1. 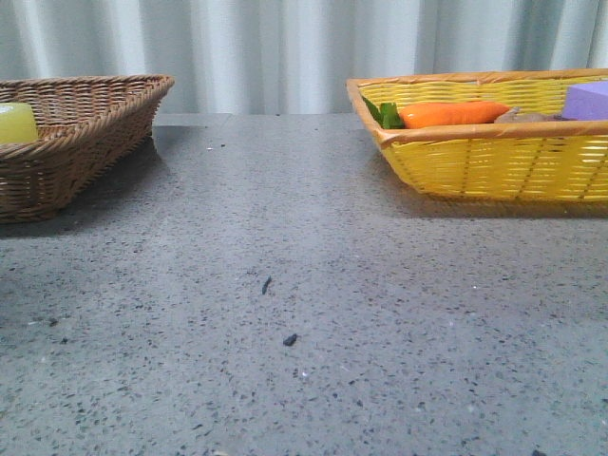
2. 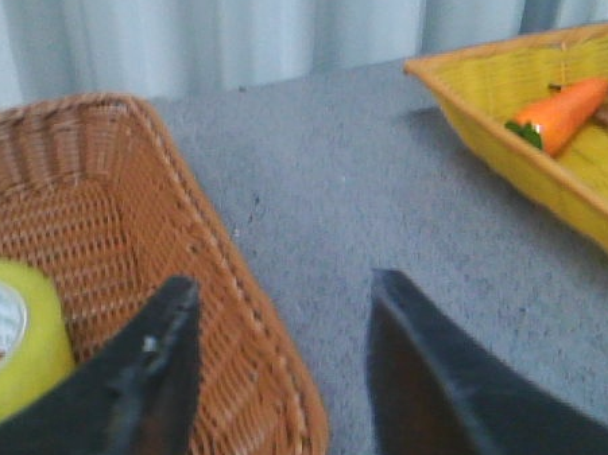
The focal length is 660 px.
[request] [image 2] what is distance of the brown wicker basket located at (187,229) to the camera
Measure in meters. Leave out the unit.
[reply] 0.364
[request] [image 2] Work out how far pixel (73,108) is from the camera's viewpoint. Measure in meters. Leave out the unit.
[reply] 0.449
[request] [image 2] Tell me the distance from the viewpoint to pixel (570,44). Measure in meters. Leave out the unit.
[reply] 0.557
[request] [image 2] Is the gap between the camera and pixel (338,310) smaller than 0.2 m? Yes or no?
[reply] No
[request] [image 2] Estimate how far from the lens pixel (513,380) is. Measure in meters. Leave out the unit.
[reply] 0.080
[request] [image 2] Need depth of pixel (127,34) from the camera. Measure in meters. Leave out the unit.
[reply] 0.585
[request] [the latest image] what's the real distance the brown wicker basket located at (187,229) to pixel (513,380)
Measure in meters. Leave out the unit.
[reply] 0.298
